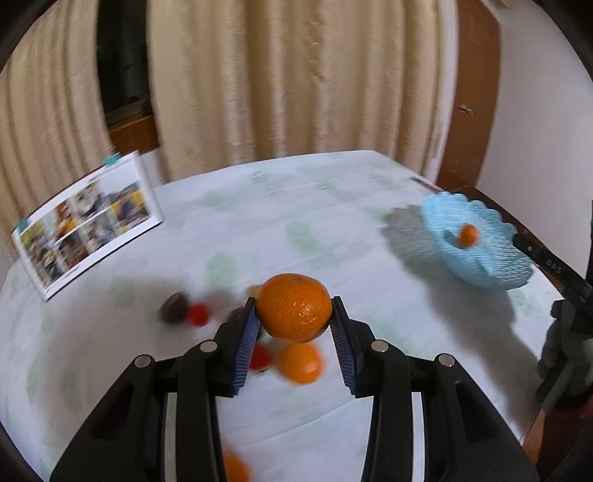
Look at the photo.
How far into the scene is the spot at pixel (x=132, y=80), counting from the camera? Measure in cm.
Roughly 49.6cm from the viewpoint.
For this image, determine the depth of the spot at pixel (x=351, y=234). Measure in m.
0.331m, roughly.
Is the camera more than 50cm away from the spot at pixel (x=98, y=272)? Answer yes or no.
No.
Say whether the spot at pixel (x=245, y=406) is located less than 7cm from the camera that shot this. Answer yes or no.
No.
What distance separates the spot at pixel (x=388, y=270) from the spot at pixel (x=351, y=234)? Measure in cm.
About 8.1cm.
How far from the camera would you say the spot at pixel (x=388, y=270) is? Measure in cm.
About 27.7cm.
